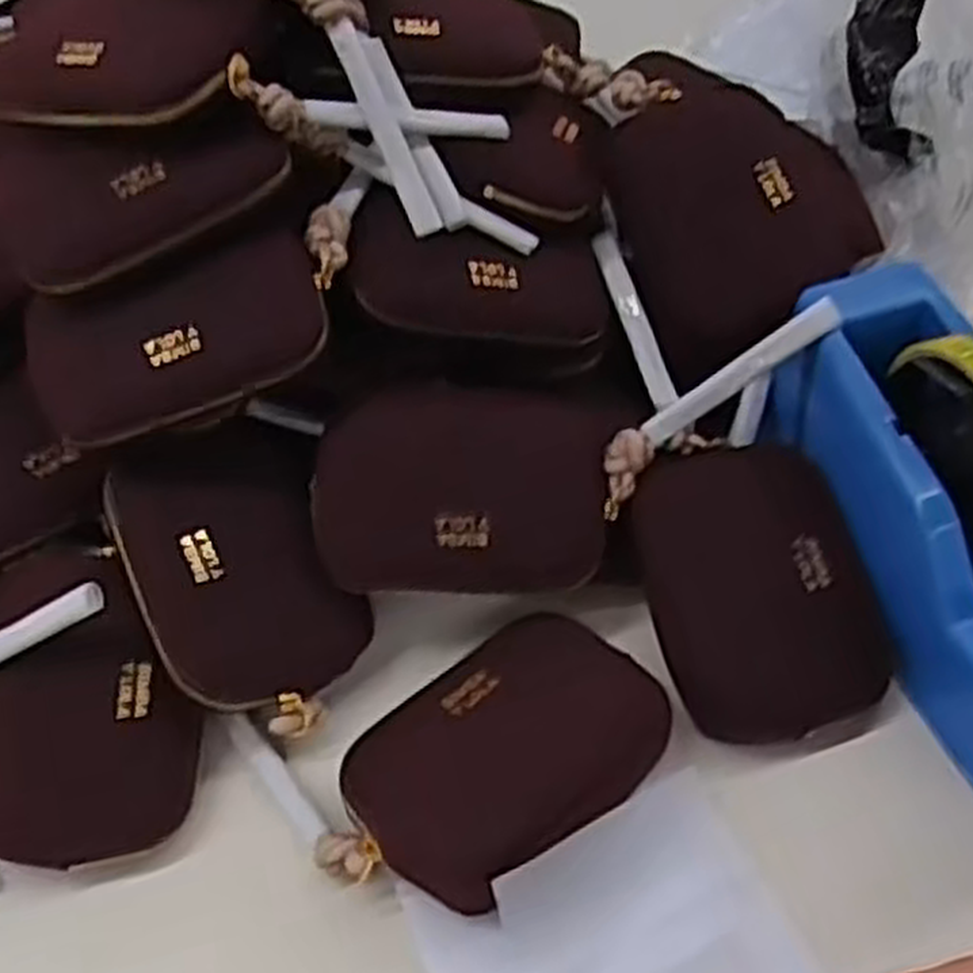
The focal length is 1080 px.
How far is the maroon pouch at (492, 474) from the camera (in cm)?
43.9
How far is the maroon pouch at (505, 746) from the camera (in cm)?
39.7
